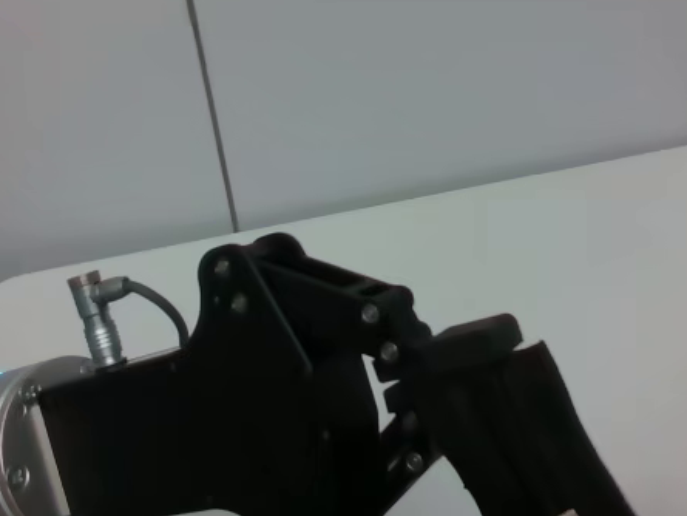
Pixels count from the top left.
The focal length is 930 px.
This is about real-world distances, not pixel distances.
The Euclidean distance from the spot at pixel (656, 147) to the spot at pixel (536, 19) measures 15.8cm.
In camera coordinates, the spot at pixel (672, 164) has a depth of 72.1cm.
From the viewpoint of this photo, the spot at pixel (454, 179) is 72.7cm away.
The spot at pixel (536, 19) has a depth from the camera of 67.1cm.
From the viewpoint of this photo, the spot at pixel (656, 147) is 74.6cm away.
